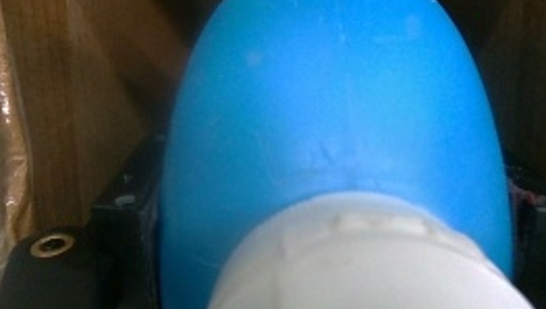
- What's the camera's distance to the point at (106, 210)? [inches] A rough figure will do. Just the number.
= 3
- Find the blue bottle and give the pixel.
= (339, 88)
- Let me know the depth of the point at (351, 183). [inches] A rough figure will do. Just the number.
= 3
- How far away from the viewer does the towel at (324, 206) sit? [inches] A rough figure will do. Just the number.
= not in frame
